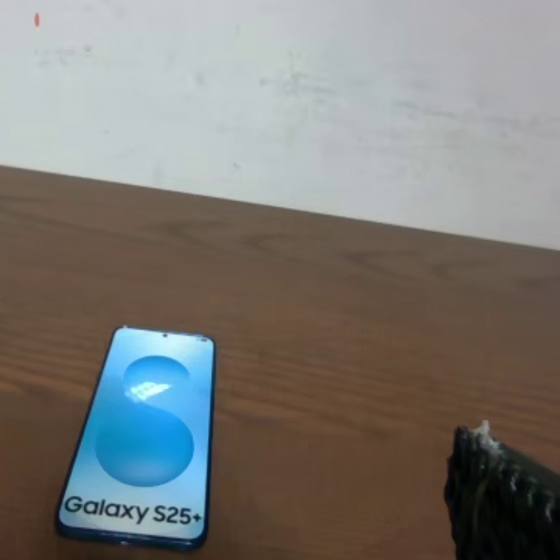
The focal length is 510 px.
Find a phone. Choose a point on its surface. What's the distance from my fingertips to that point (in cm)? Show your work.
Where the fingertips would meet: at (207, 459), depth ~ 9.5 cm
Phone: at (134, 497), depth ~ 25.7 cm
Ahead = object depth - fingertip depth = 25.7 - 9.5 = 16.2 cm
Right of the fingertips ~ -3.9 cm
Down from the fingertips ~ 7.7 cm
Distance = sqrt(ahead**2 + right**2 + down**2) = sqrt(16.2**2 + (-3.9)**2 + 7.7**2) = 18.4 cm
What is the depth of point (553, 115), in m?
0.56
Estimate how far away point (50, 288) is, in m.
0.41
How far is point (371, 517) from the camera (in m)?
0.28
